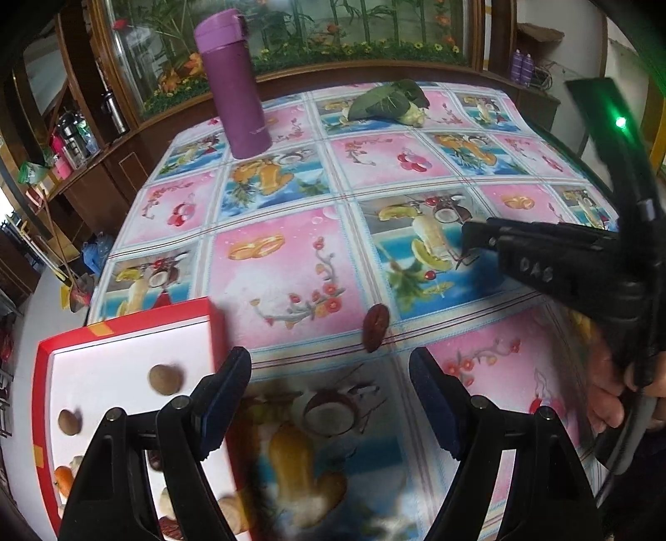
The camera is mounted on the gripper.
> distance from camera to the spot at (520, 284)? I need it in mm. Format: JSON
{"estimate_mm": 173}
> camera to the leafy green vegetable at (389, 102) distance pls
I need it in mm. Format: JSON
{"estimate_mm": 321}
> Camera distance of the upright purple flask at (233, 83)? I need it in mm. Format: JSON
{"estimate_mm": 233}
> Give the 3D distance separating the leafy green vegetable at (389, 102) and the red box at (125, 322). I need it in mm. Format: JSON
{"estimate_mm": 438}
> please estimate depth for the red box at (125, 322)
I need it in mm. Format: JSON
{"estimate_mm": 158}
